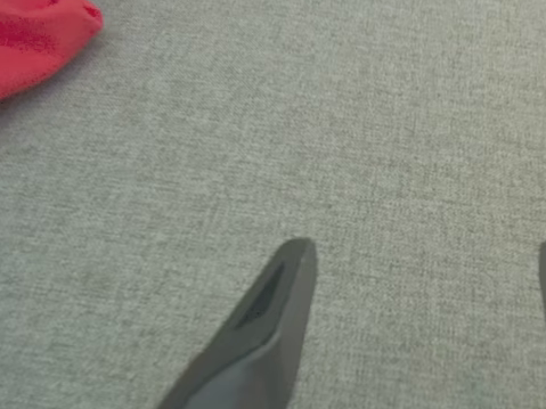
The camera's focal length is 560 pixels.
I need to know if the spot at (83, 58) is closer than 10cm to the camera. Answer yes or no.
no
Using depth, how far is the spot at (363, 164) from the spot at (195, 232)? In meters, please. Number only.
0.05
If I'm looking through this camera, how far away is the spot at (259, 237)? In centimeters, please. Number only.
16
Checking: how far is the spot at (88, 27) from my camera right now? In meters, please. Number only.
0.20
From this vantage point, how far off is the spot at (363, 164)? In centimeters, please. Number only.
17
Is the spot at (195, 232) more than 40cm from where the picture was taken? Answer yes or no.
no
